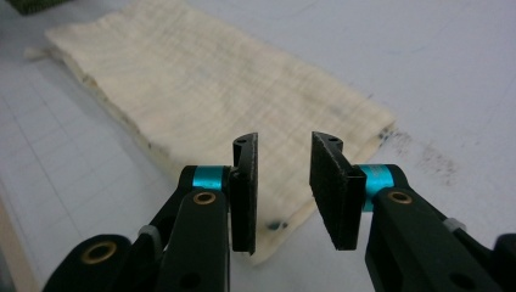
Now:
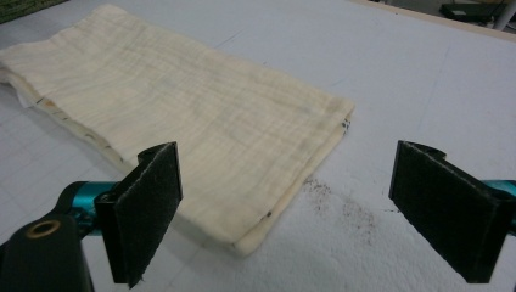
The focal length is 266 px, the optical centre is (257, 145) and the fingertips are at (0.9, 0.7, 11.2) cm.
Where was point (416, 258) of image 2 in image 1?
[496, 202]
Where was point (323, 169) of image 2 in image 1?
[402, 121]
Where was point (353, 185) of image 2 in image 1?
[433, 136]
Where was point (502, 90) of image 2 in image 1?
out of view
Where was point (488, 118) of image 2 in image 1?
out of view
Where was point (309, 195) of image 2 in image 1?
[391, 140]
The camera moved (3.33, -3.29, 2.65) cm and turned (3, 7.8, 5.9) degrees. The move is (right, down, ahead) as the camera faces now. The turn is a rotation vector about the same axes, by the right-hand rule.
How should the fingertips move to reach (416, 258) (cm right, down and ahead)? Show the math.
Same point in image 1: (496, 202)
Lens distortion: small
Corrected for the turn = (496, 202) rotated by (-3, -7.8, -5.9) degrees = (444, 189)
Disparity in y = 189 - 258 = -69 px
Pixels from centre = 189 - 145 = 44 px
Depth = (focal length × move down - pixels from centre × move ahead) / disparity = (266 × (-3.29) - 44 × 2.65) / (-69) = (-875.14 - 116.6) / (-69) = -991.74 / (-69) = 14.4 cm
Right of the camera = (x - centre x) × depth / focal length = (416 - 257) × 14.4 / 266 = 8.6 cm
Down from the camera = (y - centre y) × depth / focal length = (258 - 145) × 14.4 / 266 = 6.1 cm
Offset = (right, down, depth) - fingertips = (8.6, 6.1, 14.4) - (0.9, 0.7, 11.2) = (7.7, 5.4, 3.2) cm
Would the fingertips close on that exact spot? no
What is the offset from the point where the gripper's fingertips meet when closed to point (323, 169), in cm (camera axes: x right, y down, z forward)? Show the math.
Same point in image 1: (402, 121)
Lens distortion: small
Corrected for the turn = (402, 121) rotated by (-3, -7.8, -5.9) degrees = (355, 124)
Disparity in y = 124 - 169 = -45 px
Pixels from centre = 124 - 145 = -21 px
Depth = (focal length × move down - pixels from centre × move ahead) / disparity = (266 × (-3.29) - (-21) × 2.65) / (-45) = (-875.14 - (-55.65)) / (-45) = -819.49 / (-45) = 18.2 cm
Right of the camera = (x - centre x) × depth / focal length = (323 - 257) × 18.2 / 266 = 4.5 cm
Down from the camera = (y - centre y) × depth / focal length = (169 - 145) × 18.2 / 266 = 1.6 cm
Offset = (right, down, depth) - fingertips = (4.5, 1.6, 18.2) - (0.9, 0.7, 11.2) = (3.6, 0.9, 7.0) cm
Would the fingertips close on that exact spot? no
